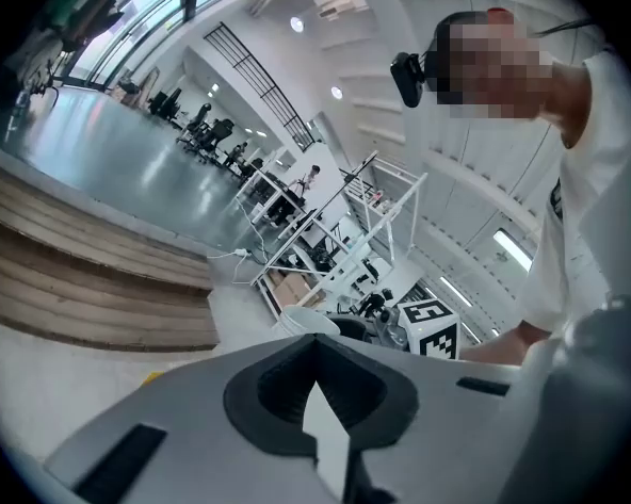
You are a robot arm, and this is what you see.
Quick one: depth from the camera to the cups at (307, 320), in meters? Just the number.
0.209
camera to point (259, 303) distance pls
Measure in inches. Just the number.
62.8
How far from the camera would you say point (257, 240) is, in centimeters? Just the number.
216.2
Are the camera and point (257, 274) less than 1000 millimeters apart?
no
